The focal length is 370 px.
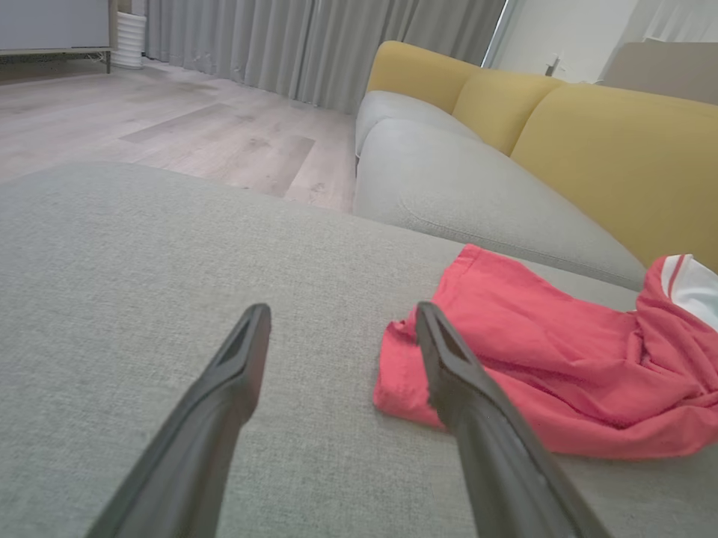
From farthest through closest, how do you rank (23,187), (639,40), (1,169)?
(639,40) > (1,169) > (23,187)

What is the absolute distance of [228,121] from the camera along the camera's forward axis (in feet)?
6.990

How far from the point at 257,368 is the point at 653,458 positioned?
0.274 metres

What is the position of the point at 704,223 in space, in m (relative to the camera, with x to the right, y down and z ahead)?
(0.662, -0.087, 0.709)

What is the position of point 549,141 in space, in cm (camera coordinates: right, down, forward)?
(67.6, -45.3, 133.7)

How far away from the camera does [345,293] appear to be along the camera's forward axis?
0.937 feet

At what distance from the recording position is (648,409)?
0.748 ft

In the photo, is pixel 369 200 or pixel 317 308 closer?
pixel 317 308

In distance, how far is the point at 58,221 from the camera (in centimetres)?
27.7

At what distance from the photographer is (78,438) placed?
149 mm

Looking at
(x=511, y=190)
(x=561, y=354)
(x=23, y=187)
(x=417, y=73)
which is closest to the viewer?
(x=561, y=354)

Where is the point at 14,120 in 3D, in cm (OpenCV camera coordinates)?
(-132.3, -57.6, 131.7)

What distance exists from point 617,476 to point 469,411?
0.208 metres

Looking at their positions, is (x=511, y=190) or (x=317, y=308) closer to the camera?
(x=317, y=308)

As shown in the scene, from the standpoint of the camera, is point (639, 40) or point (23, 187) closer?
point (23, 187)

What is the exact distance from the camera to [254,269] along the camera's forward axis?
28.1cm

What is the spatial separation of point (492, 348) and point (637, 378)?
0.325 ft

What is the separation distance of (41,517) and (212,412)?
128 millimetres

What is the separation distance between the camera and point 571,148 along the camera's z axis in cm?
119.5

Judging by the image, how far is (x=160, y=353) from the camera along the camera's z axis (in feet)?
0.639

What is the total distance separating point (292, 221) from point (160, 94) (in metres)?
2.401

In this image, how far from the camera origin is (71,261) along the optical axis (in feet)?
0.781

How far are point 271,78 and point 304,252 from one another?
3584 mm
